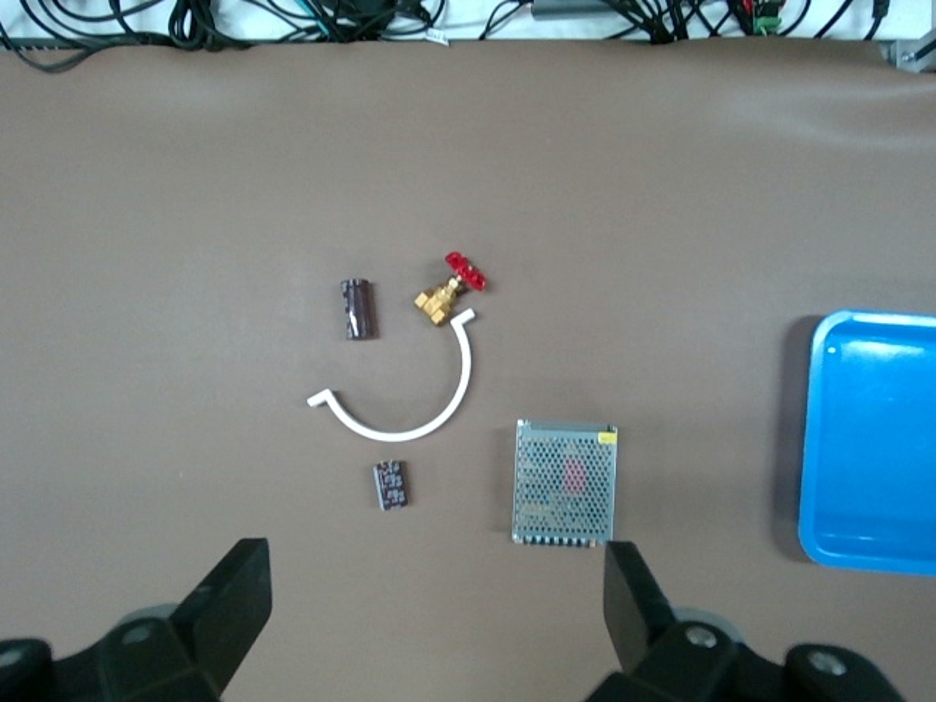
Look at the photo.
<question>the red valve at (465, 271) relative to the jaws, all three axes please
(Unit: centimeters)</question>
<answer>0.2 centimeters to the right, then 11.3 centimeters up, then 43.2 centimeters forward</answer>
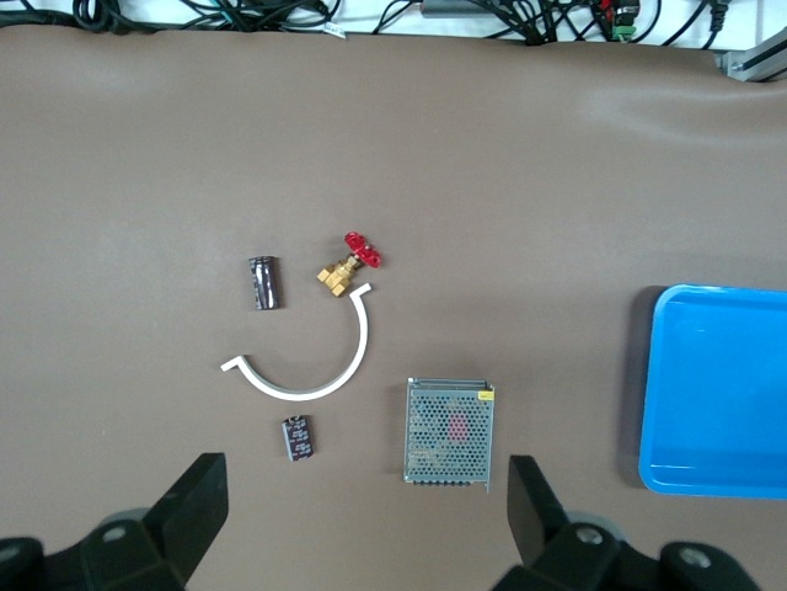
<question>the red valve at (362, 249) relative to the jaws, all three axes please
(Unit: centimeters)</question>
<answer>3.1 centimeters to the left, then 8.7 centimeters up, then 39.2 centimeters forward</answer>
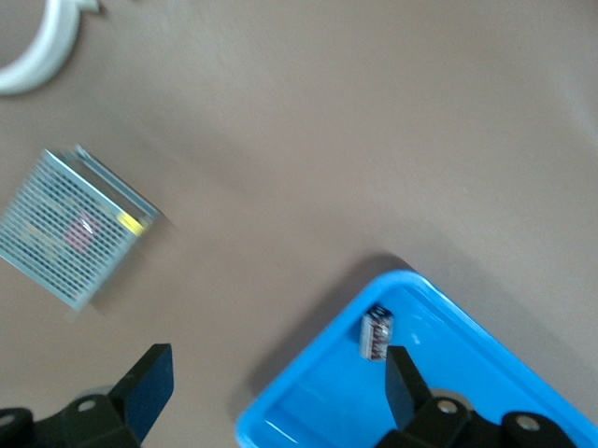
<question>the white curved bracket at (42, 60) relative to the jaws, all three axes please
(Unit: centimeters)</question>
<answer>21.1 centimeters to the left, then 19.2 centimeters up, then 15.9 centimeters forward</answer>
